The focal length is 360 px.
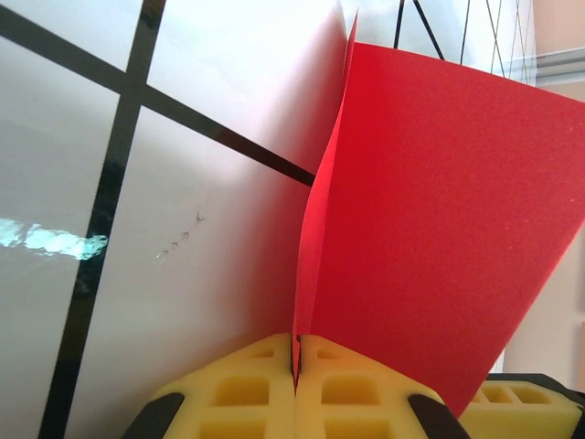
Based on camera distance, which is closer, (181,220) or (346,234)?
(181,220)

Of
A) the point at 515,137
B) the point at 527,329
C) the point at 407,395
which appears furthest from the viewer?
the point at 527,329

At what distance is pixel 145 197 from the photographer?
0.216 ft

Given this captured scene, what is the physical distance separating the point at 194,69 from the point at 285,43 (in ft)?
0.106

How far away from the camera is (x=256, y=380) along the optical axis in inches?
2.81

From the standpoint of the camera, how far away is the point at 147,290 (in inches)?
2.67

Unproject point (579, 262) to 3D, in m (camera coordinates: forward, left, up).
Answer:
(0.591, -0.477, -0.068)

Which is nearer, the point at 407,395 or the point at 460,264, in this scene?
the point at 407,395

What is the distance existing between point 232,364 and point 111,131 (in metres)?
0.050

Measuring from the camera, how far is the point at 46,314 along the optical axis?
54 millimetres

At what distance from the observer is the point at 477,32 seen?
26.4 cm

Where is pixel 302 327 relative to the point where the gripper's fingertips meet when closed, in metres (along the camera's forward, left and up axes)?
(0.008, -0.002, 0.004)

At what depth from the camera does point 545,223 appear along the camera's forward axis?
0.311 feet

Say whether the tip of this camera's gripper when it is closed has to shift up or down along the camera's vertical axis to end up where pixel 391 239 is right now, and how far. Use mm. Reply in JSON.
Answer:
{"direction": "up", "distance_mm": 29}

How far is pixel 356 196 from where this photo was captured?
105 mm

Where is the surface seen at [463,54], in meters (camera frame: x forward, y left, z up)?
(0.236, -0.114, 0.110)

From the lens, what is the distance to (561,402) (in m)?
0.124

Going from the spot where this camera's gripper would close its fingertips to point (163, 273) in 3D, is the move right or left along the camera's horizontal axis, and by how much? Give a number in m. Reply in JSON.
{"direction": "left", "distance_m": 0.026}

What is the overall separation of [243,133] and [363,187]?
0.039 meters

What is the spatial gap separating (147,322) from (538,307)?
2.333ft

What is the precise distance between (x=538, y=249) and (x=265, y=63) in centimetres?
8.6

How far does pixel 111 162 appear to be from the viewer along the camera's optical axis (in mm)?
60

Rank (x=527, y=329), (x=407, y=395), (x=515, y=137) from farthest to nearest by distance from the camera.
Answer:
(x=527, y=329)
(x=515, y=137)
(x=407, y=395)

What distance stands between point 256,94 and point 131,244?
0.150 ft

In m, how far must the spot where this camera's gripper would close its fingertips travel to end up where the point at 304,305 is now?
0.013

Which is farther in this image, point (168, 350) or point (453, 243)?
point (453, 243)

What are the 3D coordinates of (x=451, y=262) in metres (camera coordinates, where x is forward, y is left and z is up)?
(0.101, -0.045, -0.011)
